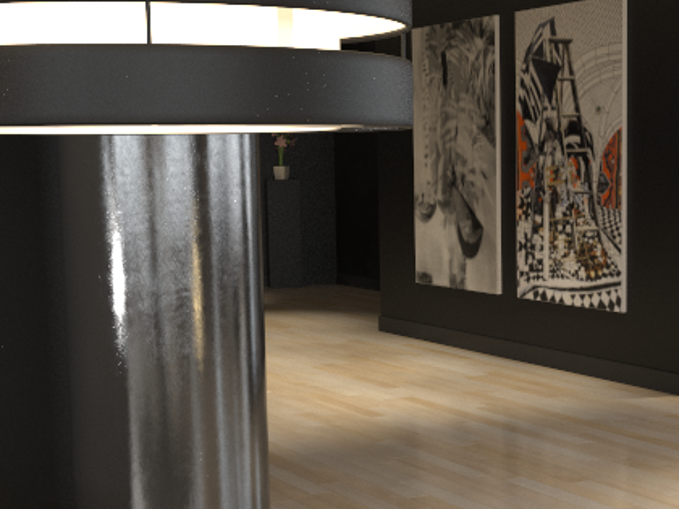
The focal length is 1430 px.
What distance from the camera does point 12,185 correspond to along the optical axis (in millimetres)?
4238

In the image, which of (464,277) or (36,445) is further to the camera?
(464,277)

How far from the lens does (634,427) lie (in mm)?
7123

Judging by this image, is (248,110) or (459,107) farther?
(459,107)

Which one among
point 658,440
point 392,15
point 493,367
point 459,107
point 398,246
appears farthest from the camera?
point 398,246

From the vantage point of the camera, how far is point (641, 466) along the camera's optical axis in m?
6.23

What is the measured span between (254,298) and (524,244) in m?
5.55

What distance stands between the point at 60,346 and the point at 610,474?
2723 millimetres

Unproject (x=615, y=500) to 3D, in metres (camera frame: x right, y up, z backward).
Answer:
(1.11, -0.99, -5.62)

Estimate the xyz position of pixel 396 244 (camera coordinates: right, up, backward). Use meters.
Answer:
(0.45, 0.07, -11.07)

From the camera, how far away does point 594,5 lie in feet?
28.1

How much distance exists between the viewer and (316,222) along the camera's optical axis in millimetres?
15580

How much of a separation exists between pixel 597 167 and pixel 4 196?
5.07 m

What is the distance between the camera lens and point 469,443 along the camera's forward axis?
269 inches

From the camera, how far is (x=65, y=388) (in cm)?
439

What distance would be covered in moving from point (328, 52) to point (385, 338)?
9689mm

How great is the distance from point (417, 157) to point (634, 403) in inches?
133

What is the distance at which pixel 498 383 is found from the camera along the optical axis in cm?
862

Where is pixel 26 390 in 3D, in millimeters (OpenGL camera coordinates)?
(-913, -402, -4287)

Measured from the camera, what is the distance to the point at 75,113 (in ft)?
3.90

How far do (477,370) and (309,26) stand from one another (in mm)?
7926

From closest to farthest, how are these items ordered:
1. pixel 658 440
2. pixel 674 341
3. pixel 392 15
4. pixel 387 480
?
pixel 392 15
pixel 387 480
pixel 658 440
pixel 674 341

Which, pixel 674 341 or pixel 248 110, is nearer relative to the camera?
pixel 248 110
